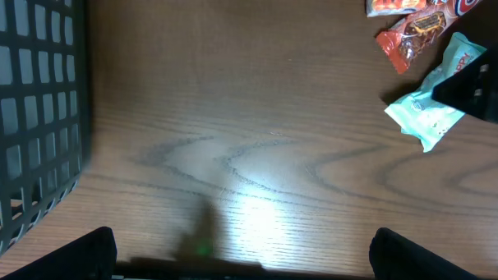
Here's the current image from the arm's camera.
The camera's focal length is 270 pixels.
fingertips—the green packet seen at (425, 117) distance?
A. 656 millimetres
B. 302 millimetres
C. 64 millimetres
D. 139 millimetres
B
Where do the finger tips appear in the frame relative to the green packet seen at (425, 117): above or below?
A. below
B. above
A
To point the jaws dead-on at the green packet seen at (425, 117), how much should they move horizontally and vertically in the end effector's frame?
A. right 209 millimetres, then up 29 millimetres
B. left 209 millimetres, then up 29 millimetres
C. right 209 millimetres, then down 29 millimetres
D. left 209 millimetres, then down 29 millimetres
C
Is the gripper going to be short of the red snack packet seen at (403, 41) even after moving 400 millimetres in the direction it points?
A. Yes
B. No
B
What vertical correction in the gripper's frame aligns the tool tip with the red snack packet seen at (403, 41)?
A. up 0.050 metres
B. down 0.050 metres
A
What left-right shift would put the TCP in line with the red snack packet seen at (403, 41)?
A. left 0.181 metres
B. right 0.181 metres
B
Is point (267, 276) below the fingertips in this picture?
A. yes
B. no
A
